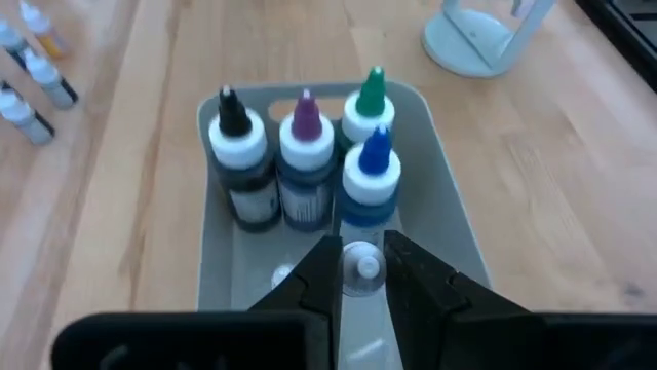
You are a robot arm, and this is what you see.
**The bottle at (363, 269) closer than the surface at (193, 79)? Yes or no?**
yes

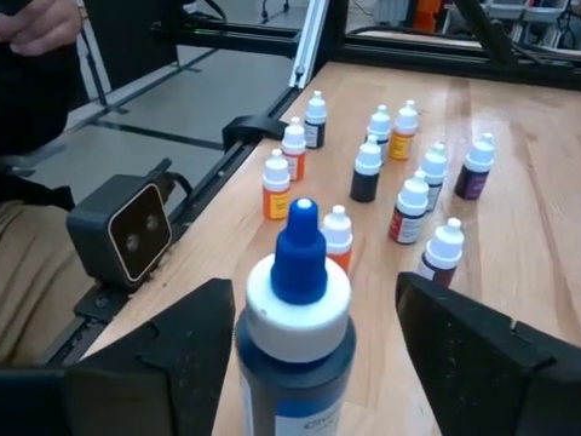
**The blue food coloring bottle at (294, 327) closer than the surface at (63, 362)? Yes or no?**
yes

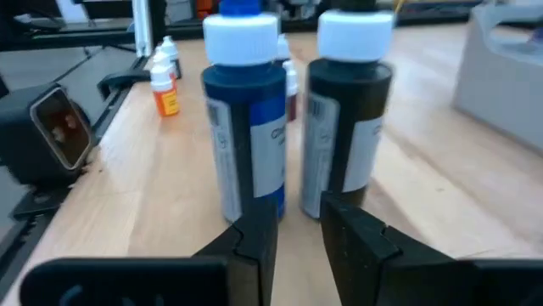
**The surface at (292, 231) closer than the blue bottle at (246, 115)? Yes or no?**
no

